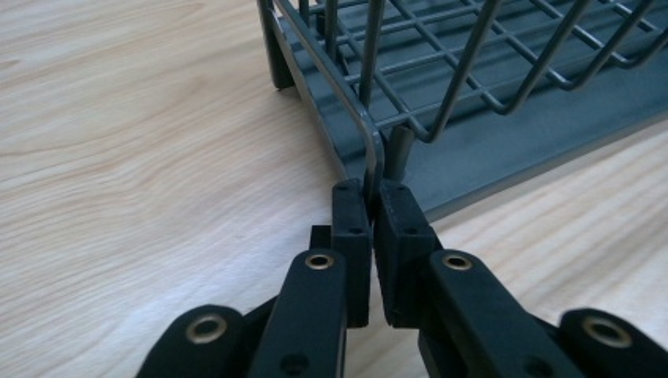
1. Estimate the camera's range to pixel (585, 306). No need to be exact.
About 0.12 m from the camera.
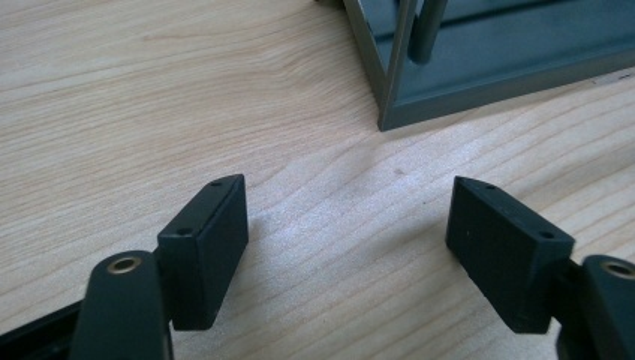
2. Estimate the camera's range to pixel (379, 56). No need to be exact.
About 0.12 m from the camera.
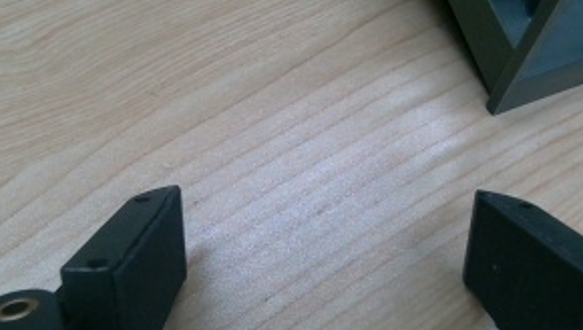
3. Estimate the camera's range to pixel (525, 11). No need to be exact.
About 0.13 m from the camera.
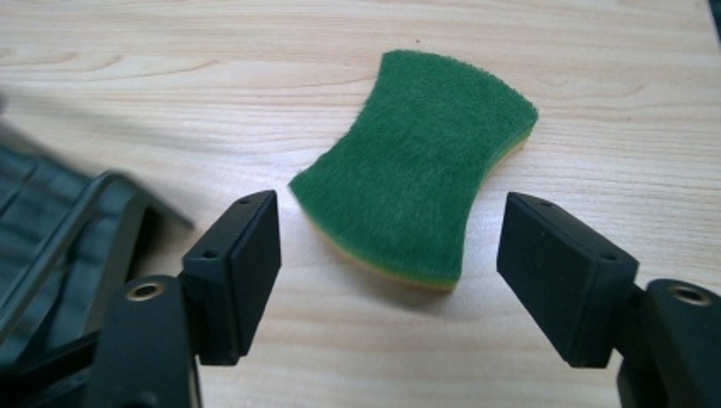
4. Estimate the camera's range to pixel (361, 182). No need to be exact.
About 0.15 m from the camera.
